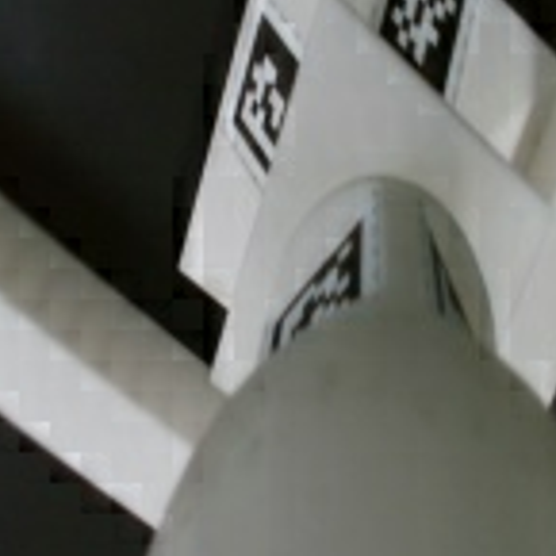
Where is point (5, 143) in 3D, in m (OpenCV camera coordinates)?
(-0.084, -0.023, 0.199)

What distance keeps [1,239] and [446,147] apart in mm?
133

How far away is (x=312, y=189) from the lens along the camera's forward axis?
0.128 m

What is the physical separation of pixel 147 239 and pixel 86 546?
0.074 meters

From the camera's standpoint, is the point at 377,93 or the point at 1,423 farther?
the point at 1,423

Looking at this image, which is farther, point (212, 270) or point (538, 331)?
point (212, 270)

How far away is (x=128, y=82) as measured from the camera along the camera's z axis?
19.2cm

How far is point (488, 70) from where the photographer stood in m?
0.169

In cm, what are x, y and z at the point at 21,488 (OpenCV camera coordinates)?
(-9.1, 4.3, 22.5)

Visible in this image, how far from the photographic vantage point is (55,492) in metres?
0.224

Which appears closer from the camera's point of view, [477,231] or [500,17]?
[477,231]

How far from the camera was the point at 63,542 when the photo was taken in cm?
22.9

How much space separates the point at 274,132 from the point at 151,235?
5.3cm

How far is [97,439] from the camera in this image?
0.180 m

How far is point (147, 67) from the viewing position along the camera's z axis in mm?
190

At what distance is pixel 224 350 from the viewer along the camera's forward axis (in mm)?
140

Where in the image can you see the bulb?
(377, 515)

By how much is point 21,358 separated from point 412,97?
0.117m
